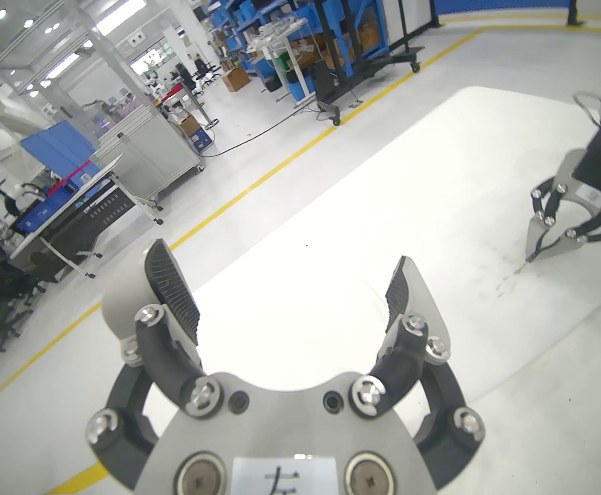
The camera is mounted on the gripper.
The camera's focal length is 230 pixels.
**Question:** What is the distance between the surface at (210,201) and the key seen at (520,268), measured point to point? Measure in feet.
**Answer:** 8.1 feet.

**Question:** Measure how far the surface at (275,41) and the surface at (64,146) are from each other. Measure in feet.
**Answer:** 19.7 feet.

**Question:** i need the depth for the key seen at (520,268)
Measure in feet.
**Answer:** 0.9 feet.

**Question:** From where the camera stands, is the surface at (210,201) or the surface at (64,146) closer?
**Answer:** The surface at (210,201).

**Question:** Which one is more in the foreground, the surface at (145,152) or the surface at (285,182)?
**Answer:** The surface at (285,182).

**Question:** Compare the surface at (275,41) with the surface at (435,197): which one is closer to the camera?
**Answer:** The surface at (435,197).

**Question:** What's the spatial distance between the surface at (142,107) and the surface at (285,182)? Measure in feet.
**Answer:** 6.6 feet.

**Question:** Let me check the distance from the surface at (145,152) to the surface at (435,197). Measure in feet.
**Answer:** 10.8 feet.

